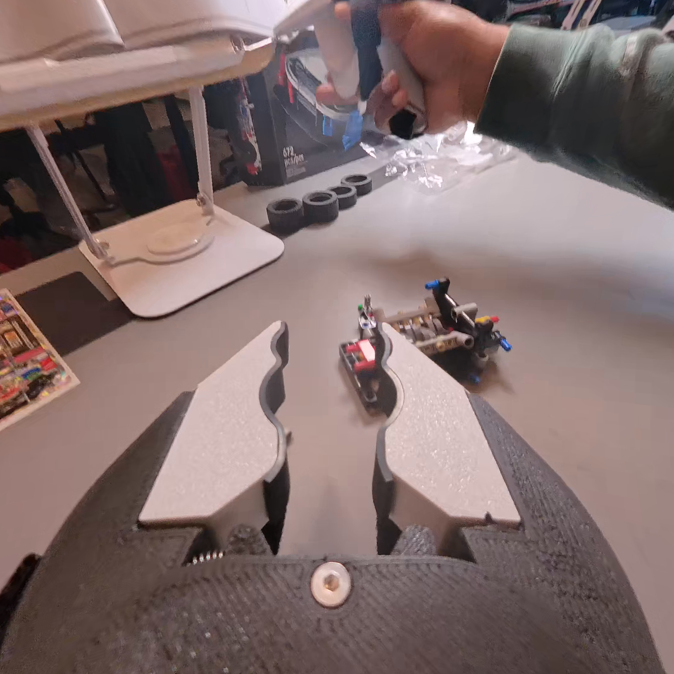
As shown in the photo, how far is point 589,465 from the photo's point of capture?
0.594ft

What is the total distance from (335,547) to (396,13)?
38.1 centimetres

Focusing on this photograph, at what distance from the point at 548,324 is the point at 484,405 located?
21.5 centimetres

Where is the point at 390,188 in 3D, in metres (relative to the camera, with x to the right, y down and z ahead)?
(0.073, -0.202, 0.472)

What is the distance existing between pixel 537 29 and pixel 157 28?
275 mm

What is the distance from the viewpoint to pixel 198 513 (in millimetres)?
61

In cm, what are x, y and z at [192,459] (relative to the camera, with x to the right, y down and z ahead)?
(-3.2, 2.8, 7.2)

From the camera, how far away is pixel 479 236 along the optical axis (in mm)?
364

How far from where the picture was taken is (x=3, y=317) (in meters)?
0.31

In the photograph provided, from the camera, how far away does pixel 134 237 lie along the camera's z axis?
0.40 m

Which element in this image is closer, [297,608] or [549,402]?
[297,608]

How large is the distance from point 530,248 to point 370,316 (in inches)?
8.23

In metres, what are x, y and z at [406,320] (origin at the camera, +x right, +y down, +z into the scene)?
(0.047, -0.010, 0.230)

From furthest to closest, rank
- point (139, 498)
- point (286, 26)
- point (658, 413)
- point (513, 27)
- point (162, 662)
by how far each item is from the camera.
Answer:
point (286, 26) > point (513, 27) > point (658, 413) > point (139, 498) > point (162, 662)

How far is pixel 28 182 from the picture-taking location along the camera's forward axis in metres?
1.50

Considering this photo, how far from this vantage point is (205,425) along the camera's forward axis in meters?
0.08

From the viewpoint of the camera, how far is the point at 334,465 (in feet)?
0.62

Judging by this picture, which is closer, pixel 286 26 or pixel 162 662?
pixel 162 662

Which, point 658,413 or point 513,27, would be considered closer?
point 658,413

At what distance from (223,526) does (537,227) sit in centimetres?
42.0

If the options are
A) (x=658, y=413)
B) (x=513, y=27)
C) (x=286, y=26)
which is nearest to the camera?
(x=658, y=413)

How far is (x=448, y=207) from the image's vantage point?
42.0 cm

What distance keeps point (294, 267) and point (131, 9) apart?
213 mm
